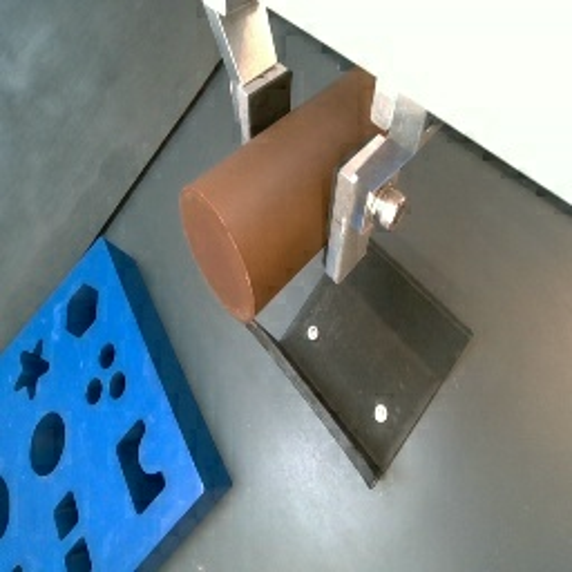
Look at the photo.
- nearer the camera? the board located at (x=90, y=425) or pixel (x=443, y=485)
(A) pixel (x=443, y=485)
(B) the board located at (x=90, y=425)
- (A)
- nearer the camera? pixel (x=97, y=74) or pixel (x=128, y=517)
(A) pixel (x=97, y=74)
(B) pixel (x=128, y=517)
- (B)
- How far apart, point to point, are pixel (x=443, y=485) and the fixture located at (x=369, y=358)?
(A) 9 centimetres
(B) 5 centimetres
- (A)
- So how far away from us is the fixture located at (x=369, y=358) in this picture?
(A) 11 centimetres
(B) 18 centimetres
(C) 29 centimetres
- (C)
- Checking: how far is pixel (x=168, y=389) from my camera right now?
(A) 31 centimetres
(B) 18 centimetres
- (A)
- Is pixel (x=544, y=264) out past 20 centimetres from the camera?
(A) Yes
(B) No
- (A)
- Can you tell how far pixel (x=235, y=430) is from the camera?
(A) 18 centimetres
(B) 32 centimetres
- (B)
